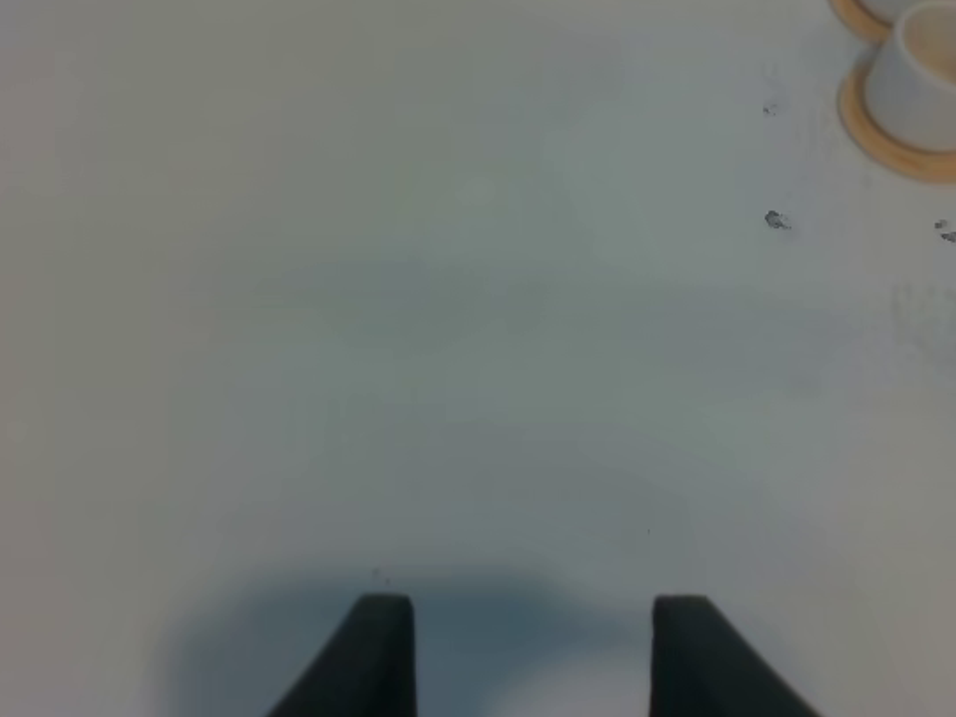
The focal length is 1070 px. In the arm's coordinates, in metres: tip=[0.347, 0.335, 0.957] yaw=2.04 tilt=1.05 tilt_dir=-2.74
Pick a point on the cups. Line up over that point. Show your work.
Cups: at (951, 66)
Where the gripper would land: below the picture
Error right in the picture ≈ 0.200 m
Error up in the picture ≈ 0.324 m
Picture right, in the arm's axes = (cos(yaw), sin(yaw)) = (cos(2.04), sin(2.04)) = (-0.452, 0.892)
Picture up, in the arm's axes = (-sin(yaw), cos(yaw)) = (-0.892, -0.452)
Move = error right * picture right + error up * picture up = 0.200 * (-0.452, 0.892) + 0.324 * (-0.892, -0.452) = (-0.379, 0.032) m
New position = tip + move = (0.347, 0.335) + (-0.379, 0.032) = (-0.032, 0.367) m
Distance to move = sqrt((-0.379)^2 + 0.032^2) = 0.380 m
Already lined up (within 0.02 m)? 0.380 >= 0.02, so no
